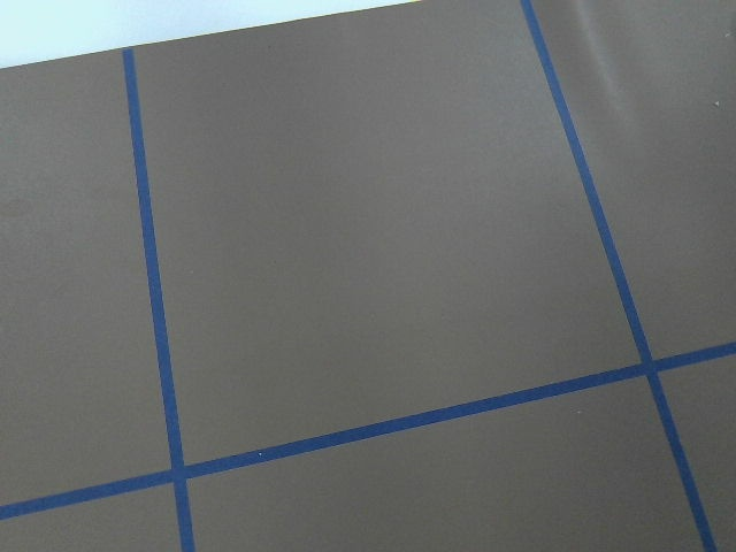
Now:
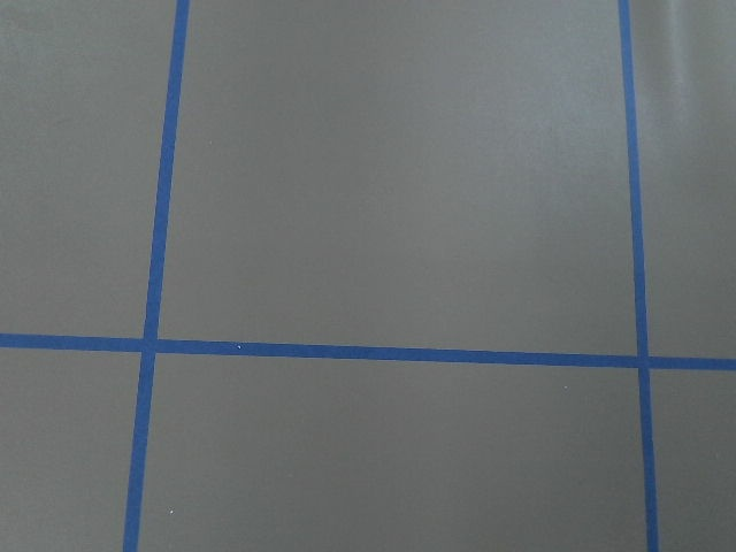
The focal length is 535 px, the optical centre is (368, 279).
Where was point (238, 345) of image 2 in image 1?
[259, 452]
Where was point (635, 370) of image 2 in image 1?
[644, 378]
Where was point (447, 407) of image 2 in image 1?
[470, 461]
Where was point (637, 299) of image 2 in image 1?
[627, 307]
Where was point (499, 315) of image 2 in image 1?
[497, 359]
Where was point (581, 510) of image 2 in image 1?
[628, 529]
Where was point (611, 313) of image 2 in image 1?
[604, 328]
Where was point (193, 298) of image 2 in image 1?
[208, 419]
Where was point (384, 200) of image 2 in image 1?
[361, 280]
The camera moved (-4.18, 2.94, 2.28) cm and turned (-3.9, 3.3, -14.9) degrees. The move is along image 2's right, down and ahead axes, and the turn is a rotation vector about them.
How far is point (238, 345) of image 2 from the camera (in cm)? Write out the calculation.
Same point in image 1: (259, 452)
Lens distortion: small
Corrected for the turn = (259, 452) rotated by (3.9, -3.3, 14.9) degrees = (193, 378)
Shift in x = 193 - 238 = -45 px
Pixels from centre = 193 - 368 = -175 px
Depth = (focal length * move right - pixels from centre * move ahead) / shift = (535 * (-4.18) - (-175) * 2.28) / (-45) = (-2236.3 - (-399)) / (-45) = -1837.3 / (-45) = 40.8 cm
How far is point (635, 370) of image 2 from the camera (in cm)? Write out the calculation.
Same point in image 1: (644, 378)
Lens distortion: small
Corrected for the turn = (644, 378) rotated by (3.9, -3.3, 14.9) degrees = (574, 400)
Shift in x = 574 - 635 = -61 px
Pixels from centre = 574 - 368 = 206 px
Depth = (focal length * move right - pixels from centre * move ahead) / shift = (535 * (-4.18) - 206 * 2.28) / (-61) = (-2236.3 - 469.68) / (-61) = -2705.98 / (-61) = 44.4 cm
